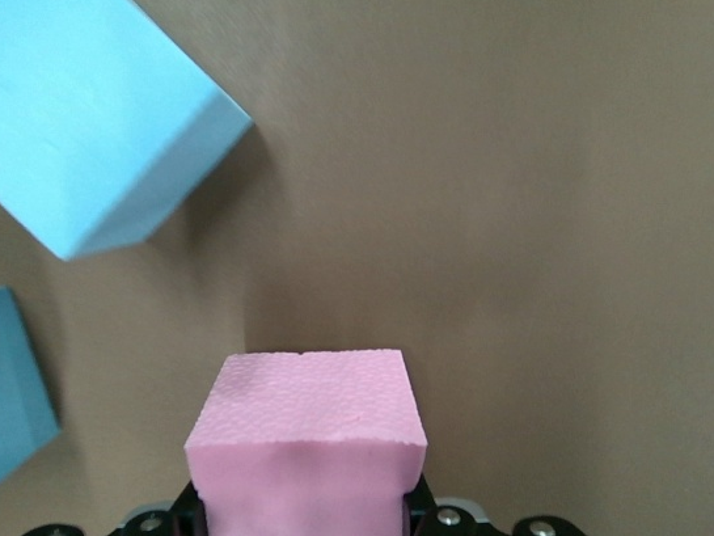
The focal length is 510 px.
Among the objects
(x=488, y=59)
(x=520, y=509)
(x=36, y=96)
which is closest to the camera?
(x=36, y=96)

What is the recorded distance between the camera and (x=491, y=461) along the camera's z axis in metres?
0.20

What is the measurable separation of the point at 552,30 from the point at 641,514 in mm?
196

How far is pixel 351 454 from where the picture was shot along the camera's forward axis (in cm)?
12.3

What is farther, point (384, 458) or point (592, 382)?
point (592, 382)

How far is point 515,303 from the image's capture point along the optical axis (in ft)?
0.64

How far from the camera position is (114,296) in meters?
0.19

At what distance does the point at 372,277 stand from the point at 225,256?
0.180ft

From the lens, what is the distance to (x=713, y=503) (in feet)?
0.69

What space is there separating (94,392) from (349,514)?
0.12 metres

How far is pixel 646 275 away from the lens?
19.6 centimetres

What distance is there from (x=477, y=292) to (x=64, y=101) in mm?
146

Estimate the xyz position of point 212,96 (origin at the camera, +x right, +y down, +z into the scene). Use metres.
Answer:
(-0.035, -0.042, 0.125)

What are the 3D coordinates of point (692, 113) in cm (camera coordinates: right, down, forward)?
(12.2, -5.6, 18.8)

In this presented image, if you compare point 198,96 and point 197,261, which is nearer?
point 198,96

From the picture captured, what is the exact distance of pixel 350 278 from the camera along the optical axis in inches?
7.48

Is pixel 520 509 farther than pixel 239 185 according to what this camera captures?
Yes

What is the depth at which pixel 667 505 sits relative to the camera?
0.692 feet

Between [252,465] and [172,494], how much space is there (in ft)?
0.33

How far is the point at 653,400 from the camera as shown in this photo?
204mm

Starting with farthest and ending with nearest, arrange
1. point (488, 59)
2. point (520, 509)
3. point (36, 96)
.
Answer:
point (520, 509)
point (488, 59)
point (36, 96)

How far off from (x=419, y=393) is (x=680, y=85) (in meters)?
0.15

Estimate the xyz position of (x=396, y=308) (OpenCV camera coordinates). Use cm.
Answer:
(1.5, 1.5, 19.3)
